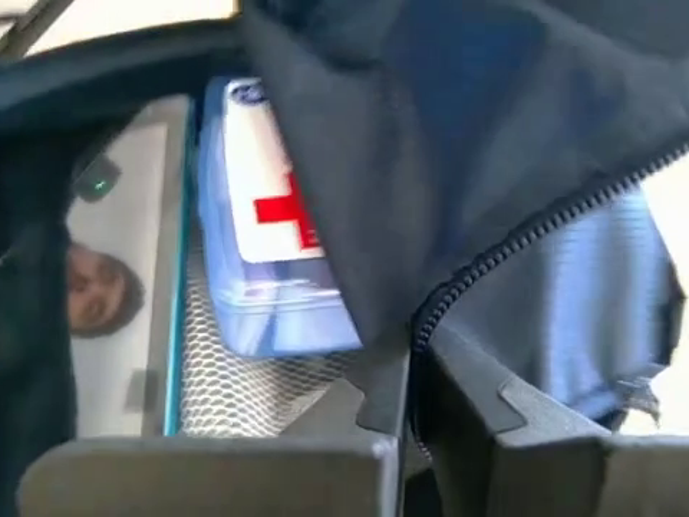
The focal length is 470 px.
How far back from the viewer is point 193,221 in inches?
10.23

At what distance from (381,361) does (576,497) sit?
4.4cm

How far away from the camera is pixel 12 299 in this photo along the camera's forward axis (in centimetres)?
22.8

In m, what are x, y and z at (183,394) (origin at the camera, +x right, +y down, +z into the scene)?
(-0.073, 0.062, 0.216)

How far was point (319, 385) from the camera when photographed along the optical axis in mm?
219

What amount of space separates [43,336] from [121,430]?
0.194 feet

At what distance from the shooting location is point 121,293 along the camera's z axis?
238mm

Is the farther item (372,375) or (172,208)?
(172,208)

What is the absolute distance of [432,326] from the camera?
9.6 centimetres

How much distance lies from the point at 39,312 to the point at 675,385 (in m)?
0.337

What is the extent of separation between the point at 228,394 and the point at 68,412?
2.73 inches

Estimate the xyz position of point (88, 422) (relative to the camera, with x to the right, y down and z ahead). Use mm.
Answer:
(-112, 72, 209)

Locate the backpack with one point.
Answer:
(487, 129)

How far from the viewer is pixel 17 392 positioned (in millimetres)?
211

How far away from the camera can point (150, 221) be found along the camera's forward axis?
0.846 ft

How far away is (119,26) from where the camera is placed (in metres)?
0.342

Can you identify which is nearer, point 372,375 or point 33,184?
point 372,375

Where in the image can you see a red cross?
(270, 216)
